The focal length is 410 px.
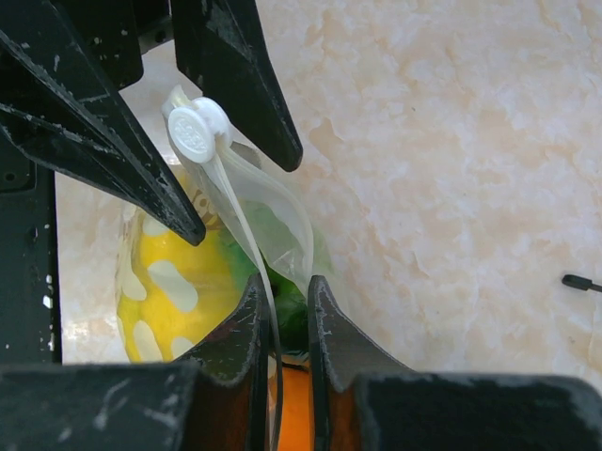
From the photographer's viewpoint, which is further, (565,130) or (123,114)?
(565,130)

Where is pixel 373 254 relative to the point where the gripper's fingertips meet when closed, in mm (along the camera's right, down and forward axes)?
(68, 5, 219)

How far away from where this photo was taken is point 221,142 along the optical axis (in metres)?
0.112

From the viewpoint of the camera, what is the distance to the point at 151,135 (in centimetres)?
37.2

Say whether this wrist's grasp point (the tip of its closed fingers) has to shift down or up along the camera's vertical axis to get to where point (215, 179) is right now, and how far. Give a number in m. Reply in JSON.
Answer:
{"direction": "up", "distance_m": 0.034}

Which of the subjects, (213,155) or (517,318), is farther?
(517,318)

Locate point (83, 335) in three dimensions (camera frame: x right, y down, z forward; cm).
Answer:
(-17.6, 8.9, 32.8)

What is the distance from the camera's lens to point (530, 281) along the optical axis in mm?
378

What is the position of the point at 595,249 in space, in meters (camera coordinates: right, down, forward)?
(0.290, 0.024, 0.392)

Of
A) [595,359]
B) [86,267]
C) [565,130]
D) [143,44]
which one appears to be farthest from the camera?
[565,130]

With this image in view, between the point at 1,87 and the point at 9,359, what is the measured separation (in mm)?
271

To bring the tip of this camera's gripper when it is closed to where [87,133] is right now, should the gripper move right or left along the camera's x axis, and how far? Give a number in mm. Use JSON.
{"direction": "left", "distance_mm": 67}

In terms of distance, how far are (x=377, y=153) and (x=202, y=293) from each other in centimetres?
24.9

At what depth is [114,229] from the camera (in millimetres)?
350

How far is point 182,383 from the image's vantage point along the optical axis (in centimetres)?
3.2

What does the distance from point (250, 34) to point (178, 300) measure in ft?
0.417

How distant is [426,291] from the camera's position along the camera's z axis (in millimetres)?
365

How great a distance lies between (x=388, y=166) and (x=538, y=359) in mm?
222

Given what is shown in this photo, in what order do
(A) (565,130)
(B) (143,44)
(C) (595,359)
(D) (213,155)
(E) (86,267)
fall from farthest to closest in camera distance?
(A) (565,130)
(C) (595,359)
(E) (86,267)
(B) (143,44)
(D) (213,155)

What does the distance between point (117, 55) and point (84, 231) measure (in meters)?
0.227

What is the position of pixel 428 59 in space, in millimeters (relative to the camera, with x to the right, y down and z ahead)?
(133, -173, 421)

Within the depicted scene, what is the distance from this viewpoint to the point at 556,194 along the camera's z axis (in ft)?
1.317

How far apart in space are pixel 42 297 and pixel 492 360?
0.386m

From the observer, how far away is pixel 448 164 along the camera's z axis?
0.396 metres

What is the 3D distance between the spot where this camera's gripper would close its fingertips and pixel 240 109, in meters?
0.072

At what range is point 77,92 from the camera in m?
0.113

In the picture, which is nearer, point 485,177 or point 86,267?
point 86,267
